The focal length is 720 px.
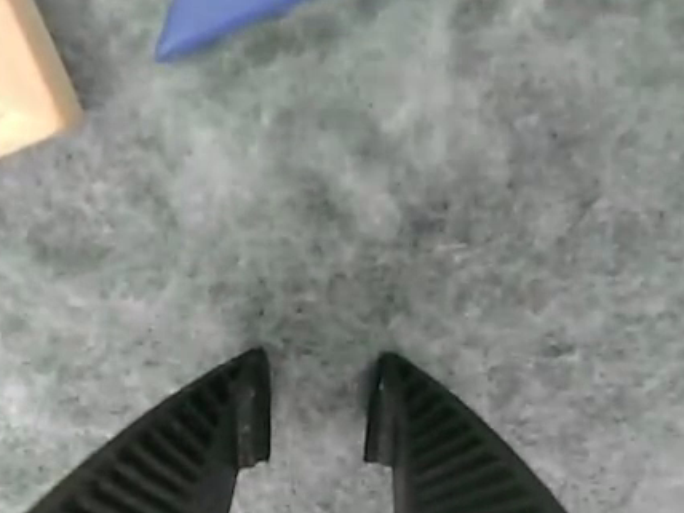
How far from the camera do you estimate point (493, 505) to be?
92 mm

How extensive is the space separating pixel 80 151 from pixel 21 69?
0.017 meters

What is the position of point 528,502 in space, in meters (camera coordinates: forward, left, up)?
(0.092, -0.024, -0.031)

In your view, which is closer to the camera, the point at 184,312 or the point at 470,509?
the point at 470,509

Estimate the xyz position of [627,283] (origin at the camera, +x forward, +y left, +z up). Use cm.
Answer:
(11.8, -4.6, -0.4)

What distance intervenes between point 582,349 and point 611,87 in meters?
0.043

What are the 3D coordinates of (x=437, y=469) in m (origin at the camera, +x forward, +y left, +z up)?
(0.099, -0.013, -0.029)

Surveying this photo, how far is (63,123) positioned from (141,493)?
0.165 feet

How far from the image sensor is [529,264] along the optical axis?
0.117 meters

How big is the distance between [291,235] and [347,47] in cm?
3.0

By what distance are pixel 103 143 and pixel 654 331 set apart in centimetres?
9.4

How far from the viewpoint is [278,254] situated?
0.376 feet

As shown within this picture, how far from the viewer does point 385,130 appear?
4.28 inches

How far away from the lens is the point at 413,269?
116 millimetres

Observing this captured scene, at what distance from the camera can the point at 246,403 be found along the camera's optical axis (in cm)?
10.8

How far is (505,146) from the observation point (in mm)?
110

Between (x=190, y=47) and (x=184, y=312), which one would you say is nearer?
(x=190, y=47)

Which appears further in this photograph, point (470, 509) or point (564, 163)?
point (564, 163)

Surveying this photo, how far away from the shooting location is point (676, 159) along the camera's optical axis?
112 mm

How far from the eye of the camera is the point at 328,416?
0.409 feet
